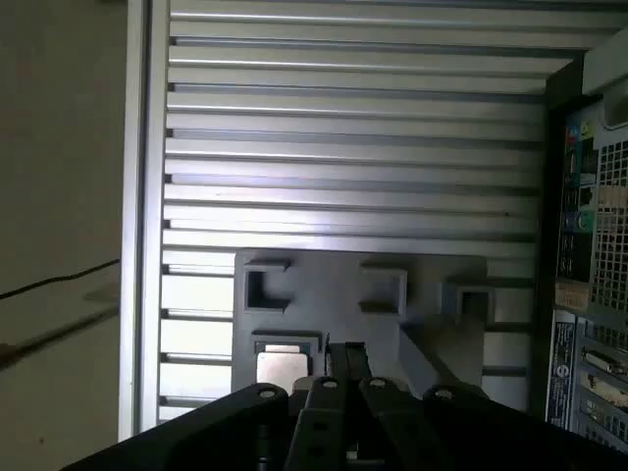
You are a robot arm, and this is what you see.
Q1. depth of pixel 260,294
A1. ~330 millimetres.

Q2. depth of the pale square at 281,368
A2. ~321 millimetres.

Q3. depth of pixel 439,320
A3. ~333 millimetres.

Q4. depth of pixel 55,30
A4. ~1160 millimetres.

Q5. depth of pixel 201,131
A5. ~339 millimetres.

